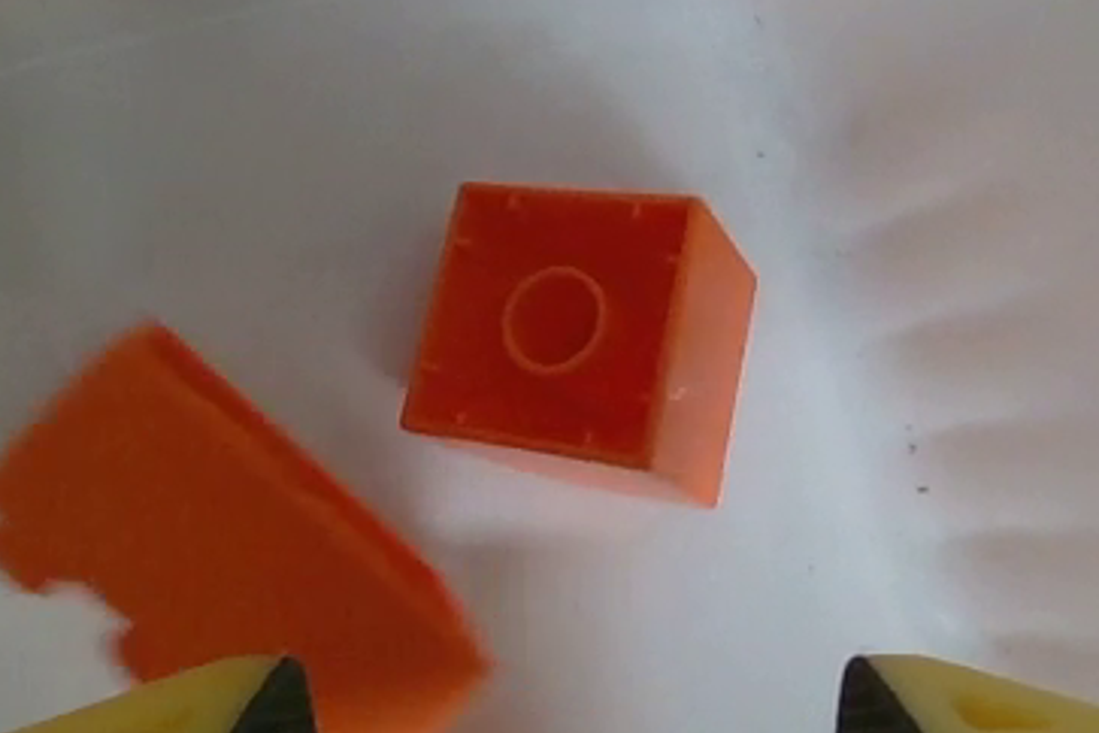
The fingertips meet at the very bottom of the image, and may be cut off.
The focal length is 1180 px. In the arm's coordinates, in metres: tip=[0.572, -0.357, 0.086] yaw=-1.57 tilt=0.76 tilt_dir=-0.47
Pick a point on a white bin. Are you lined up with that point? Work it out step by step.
White bin: pixel (1088, 7)
Where the gripper would land if lowered vertically: (457, 673)
Gap right in the image ≈ 0.075 m
Gap up in the image ≈ 0.077 m
Image right, in the arm's axes = (cos(yaw), sin(yaw)) = (cos(-1.57), sin(-1.57)) = (0.001, -1.000)
Image up, in the arm's axes = (-sin(yaw), cos(yaw)) = (1.000, 0.001)
Move = gap right · image right + gap up · image up = 0.075 · (0.001, -1.000) + 0.077 · (1.000, 0.001) = (0.077, -0.075) m
Target = tip + move = (0.572, -0.357) + (0.077, -0.075) = (0.649, -0.432) m
Length of the move = √(0.077² + (-0.075)²) = 0.107 m
Lined up (within 0.02 m)? 0.107 ≥ 0.02, so no
